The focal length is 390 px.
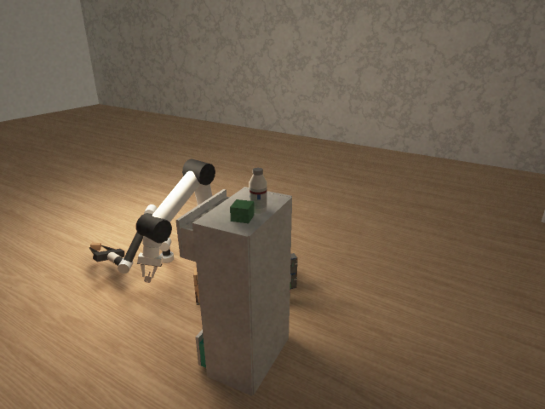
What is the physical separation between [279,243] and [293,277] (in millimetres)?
574

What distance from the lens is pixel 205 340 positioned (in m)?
1.27

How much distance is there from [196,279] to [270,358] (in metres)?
0.47

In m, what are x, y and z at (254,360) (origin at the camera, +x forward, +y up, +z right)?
(1.222, -0.488, -0.058)

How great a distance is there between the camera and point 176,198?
1.60m

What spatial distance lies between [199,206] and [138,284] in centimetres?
80.6

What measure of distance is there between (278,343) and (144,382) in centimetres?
47.5

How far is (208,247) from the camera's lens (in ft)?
3.62

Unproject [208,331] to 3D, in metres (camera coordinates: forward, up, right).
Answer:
(1.248, -0.408, -0.206)

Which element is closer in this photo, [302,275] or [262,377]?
[262,377]

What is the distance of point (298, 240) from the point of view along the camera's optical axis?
86.17 inches

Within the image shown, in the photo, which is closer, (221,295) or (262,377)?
(221,295)

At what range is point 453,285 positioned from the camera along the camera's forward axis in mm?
1819

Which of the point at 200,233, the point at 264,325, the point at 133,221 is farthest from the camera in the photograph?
the point at 133,221

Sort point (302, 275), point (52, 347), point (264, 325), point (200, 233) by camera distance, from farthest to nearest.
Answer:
1. point (302, 275)
2. point (52, 347)
3. point (264, 325)
4. point (200, 233)

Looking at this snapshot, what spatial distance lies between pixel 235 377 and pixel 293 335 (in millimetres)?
325

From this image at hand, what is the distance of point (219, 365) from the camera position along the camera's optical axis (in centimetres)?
129.1

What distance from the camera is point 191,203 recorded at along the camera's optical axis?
2644 millimetres

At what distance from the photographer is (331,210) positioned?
2538 millimetres

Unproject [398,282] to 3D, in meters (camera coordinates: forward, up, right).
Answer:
(1.837, -0.368, 0.593)

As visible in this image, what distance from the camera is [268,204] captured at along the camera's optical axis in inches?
47.37

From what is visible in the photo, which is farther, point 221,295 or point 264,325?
point 264,325

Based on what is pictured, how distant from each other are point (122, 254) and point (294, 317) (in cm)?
90.0
